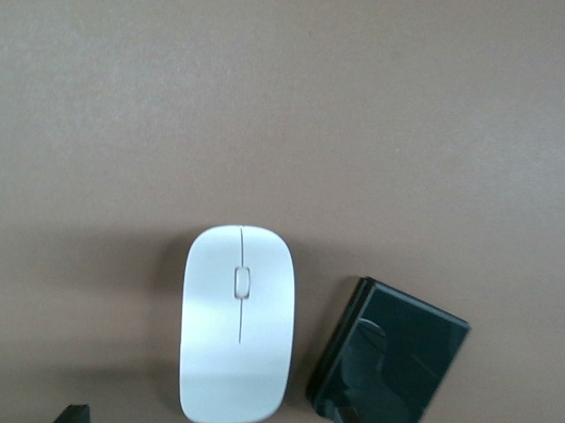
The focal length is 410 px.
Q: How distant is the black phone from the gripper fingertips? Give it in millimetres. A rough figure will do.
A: About 125 millimeters.
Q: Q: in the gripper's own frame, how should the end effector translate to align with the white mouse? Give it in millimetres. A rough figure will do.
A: Correction is 10 millimeters right and 24 millimeters up.
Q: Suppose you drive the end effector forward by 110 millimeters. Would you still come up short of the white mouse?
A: No
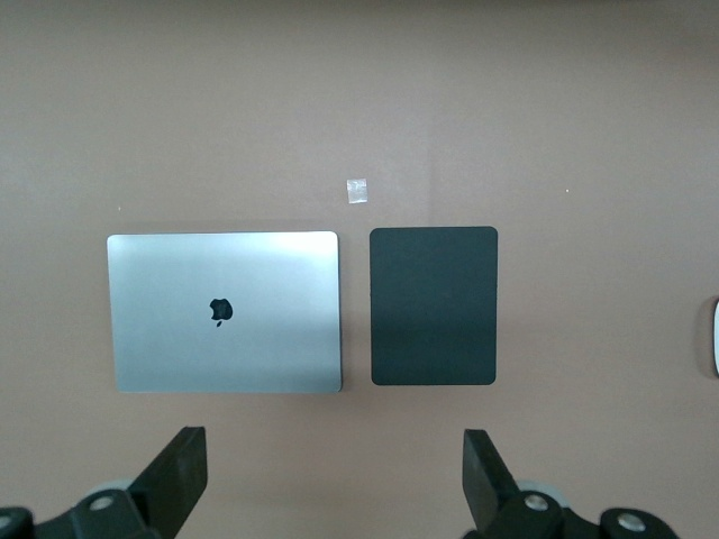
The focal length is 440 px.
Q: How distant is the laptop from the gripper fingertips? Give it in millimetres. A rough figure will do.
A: About 438 millimeters.
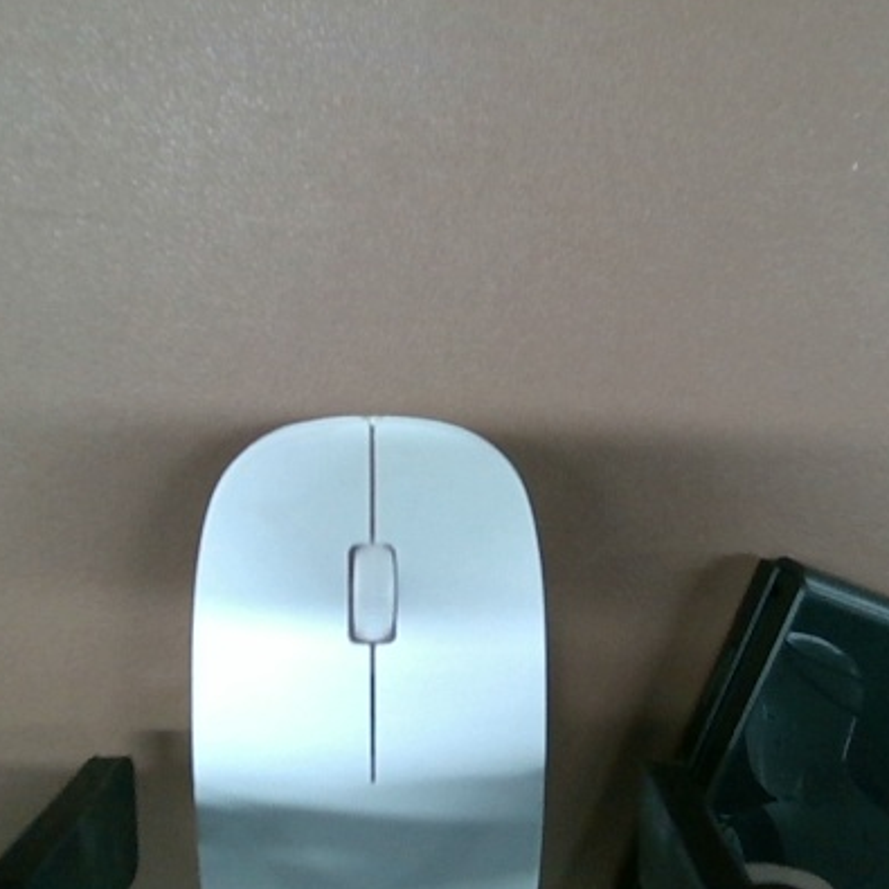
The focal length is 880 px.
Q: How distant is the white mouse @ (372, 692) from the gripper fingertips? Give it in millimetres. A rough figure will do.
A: About 32 millimeters.
